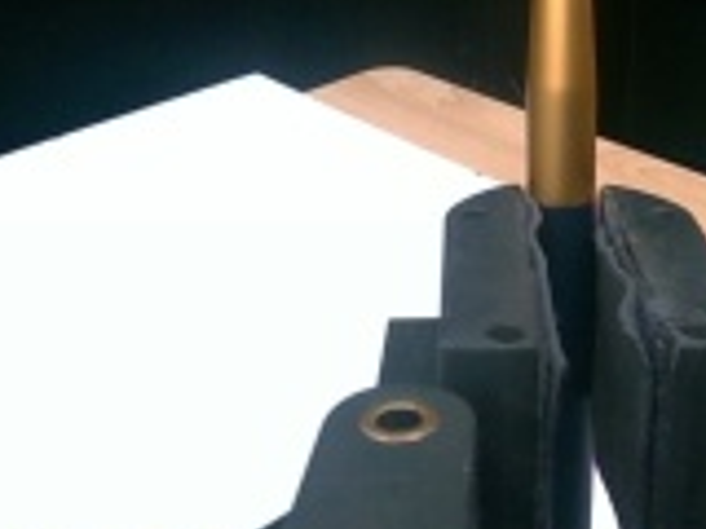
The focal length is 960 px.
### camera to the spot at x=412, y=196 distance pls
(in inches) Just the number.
17.5

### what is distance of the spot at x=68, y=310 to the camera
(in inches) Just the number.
15.4

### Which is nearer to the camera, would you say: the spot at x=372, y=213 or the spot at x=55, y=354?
spot at x=55, y=354

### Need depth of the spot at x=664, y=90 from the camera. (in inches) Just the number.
61.7

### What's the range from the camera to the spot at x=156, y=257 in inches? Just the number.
16.5

